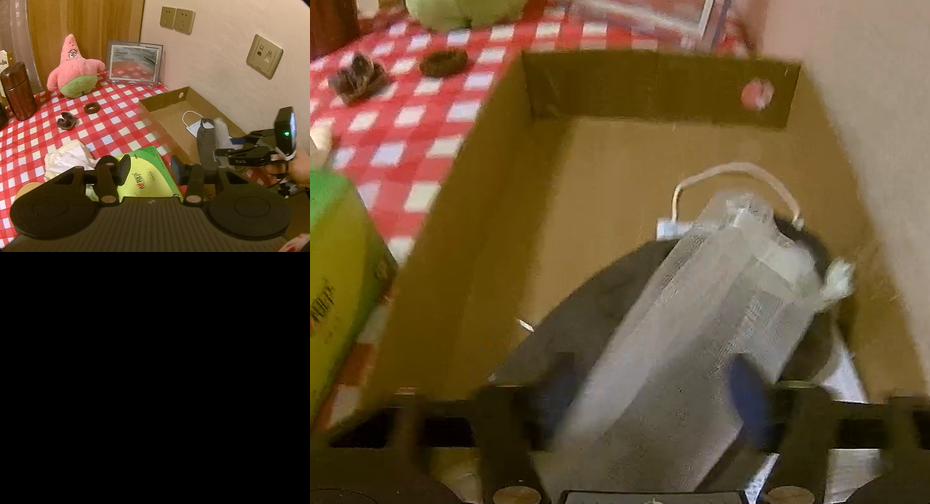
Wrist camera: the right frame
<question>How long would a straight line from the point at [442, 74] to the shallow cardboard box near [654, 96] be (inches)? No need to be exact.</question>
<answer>About 9 in</answer>
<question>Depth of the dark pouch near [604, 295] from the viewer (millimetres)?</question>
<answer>About 206 mm</answer>
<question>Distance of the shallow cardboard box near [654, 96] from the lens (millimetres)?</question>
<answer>About 343 mm</answer>
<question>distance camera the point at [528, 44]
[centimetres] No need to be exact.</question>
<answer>About 47 cm</answer>
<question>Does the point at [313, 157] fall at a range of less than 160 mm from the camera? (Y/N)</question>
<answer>N</answer>
